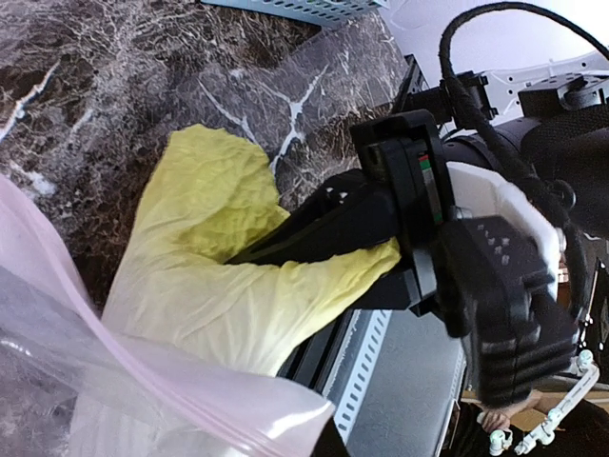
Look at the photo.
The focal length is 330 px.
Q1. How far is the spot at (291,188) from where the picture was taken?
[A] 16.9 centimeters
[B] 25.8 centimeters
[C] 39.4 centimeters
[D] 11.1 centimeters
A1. B

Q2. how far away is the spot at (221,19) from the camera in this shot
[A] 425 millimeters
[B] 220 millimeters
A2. B

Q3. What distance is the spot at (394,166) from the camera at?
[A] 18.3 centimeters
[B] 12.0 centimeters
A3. B

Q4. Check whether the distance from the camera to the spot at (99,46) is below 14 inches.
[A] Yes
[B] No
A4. A

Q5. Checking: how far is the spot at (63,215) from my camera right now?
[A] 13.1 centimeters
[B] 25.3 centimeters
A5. A

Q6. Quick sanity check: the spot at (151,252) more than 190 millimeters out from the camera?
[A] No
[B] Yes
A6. A

